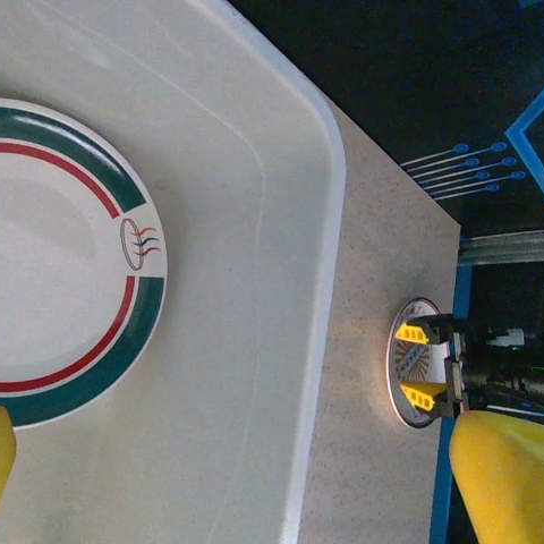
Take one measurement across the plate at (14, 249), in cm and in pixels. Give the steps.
Real span ~ 17.7 cm
Opposite edges: (14, 101), (14, 423)
Span in the image = 423 - 101 = 322 px
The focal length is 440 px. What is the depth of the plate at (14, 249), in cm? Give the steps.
Depth = focal length * real span / span in the image = 440 * 17.7 / 322 = 24.2 cm
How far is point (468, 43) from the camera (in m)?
0.430
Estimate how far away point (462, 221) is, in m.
0.751
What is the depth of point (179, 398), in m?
0.277
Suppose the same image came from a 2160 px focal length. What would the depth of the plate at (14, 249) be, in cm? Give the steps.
Depth = focal length * real span / span in the image = 2160 * 17.7 / 322 = 118.7 cm
